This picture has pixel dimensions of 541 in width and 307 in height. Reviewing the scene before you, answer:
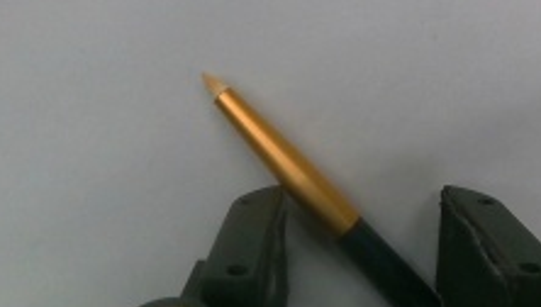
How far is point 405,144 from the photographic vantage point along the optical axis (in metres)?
0.11

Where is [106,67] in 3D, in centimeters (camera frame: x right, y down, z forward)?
(-3.3, -1.7, 11.1)

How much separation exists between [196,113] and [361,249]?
4.3cm

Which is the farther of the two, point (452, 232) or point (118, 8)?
point (118, 8)

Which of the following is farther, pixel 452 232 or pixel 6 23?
pixel 6 23

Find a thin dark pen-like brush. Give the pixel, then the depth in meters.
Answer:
(308, 181), 0.101 meters

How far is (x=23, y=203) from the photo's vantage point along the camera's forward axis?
0.370ft

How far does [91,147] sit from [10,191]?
0.063 ft

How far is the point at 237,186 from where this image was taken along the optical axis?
11.0 centimetres

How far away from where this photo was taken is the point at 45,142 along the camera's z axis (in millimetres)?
112

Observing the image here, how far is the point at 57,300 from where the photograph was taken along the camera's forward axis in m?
0.11

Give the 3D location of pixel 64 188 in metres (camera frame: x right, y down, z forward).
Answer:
(-0.042, 0.008, 0.112)

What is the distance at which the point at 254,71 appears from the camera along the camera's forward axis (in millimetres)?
110

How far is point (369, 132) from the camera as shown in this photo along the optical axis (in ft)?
0.36

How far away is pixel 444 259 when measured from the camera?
92mm

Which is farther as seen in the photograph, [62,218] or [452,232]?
[62,218]

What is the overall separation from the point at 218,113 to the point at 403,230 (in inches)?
1.78
